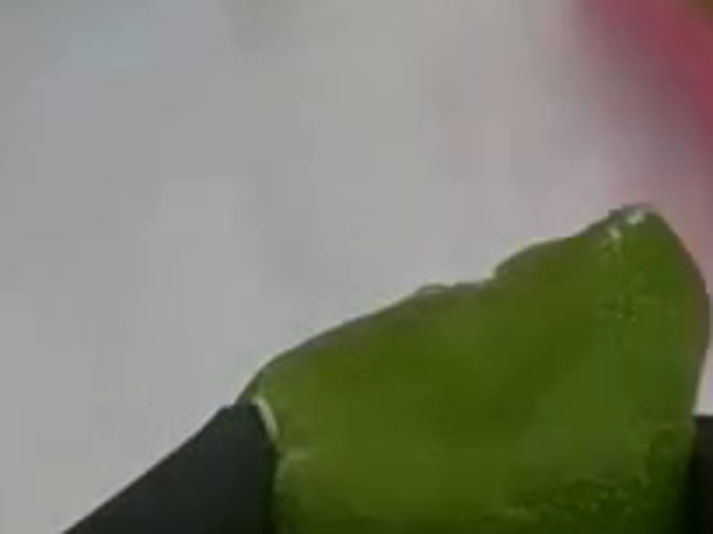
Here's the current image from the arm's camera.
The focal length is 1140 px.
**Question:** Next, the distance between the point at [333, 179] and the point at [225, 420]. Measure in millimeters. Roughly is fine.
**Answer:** 229 millimetres.

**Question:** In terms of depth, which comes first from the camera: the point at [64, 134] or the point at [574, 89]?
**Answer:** The point at [574, 89].

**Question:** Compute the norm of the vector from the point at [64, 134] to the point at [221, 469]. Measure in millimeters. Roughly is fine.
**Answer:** 306 millimetres.

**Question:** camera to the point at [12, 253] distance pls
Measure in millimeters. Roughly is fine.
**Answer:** 352 millimetres.

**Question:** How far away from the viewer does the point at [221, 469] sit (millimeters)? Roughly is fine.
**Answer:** 89 millimetres.

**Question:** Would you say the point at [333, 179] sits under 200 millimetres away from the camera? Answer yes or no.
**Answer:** No.

